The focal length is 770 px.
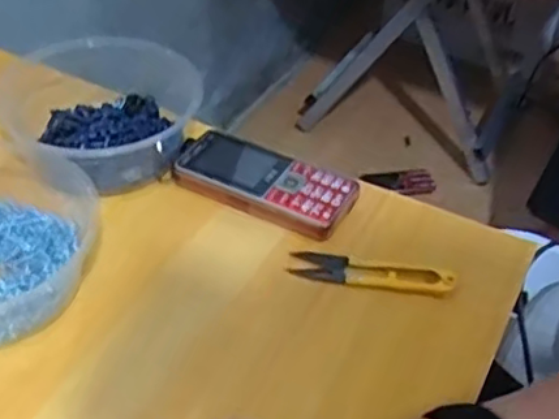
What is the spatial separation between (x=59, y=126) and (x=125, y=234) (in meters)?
0.130

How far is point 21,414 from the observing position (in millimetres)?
408

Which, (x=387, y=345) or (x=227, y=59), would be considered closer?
(x=387, y=345)

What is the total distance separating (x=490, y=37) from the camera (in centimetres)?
161.0

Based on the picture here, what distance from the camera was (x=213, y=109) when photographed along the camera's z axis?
1.446 metres

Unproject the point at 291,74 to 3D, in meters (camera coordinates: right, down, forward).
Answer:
(0.026, -0.292, 1.665)

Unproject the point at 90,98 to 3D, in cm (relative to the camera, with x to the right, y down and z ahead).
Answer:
(-16.4, -9.7, 67.0)

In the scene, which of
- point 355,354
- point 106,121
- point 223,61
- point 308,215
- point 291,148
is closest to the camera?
point 355,354

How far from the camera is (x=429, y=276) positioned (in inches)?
19.54

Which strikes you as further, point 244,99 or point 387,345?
point 244,99

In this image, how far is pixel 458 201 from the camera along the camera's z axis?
1.359 m

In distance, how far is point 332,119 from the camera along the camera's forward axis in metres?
1.526

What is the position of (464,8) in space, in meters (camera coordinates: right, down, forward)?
(0.368, -0.400, 1.523)

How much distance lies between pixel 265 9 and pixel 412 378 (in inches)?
44.75

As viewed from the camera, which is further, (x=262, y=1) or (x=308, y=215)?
(x=262, y=1)

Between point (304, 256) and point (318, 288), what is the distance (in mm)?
28

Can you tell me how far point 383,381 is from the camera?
460 mm

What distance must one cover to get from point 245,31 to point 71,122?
0.879m

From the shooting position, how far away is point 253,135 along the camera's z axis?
154.9 centimetres

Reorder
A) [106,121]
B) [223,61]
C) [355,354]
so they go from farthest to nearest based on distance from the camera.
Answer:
[223,61] → [106,121] → [355,354]

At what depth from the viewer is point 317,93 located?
4.817 ft

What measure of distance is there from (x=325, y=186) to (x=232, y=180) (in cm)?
6.5

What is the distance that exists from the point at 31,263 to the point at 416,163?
44.97 inches
